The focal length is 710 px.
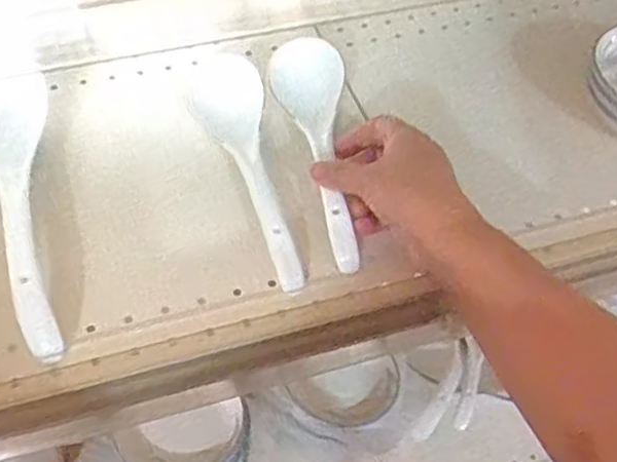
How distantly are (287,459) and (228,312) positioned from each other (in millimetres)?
355

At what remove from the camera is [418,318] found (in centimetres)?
49.9

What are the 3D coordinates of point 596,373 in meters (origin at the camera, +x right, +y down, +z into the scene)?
(0.154, 0.076, 0.381)

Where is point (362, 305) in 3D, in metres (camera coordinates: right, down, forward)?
(0.036, 0.050, 0.481)

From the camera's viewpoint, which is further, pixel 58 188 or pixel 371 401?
pixel 371 401

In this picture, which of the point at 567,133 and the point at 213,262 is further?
the point at 567,133

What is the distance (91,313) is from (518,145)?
1.205 ft

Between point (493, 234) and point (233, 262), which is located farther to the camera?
point (233, 262)

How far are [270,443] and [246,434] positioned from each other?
4.0 cm

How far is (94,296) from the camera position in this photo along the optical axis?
0.49 meters

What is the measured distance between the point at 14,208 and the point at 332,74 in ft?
0.89

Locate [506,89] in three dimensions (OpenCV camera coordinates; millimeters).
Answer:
(173, -123, 623)

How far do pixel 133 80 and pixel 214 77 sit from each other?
79mm

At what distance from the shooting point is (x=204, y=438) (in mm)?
719

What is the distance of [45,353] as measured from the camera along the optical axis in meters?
0.45

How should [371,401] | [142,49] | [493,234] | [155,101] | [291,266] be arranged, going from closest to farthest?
[493,234] → [291,266] → [155,101] → [142,49] → [371,401]

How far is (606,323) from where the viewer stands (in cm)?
38.4

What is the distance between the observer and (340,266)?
1.655 ft

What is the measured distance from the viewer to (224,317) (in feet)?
1.57

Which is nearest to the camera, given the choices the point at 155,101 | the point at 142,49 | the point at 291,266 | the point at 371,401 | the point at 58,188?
the point at 291,266

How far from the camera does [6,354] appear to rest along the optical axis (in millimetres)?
455

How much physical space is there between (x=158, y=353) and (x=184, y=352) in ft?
0.05

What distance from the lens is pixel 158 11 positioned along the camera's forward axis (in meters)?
0.68
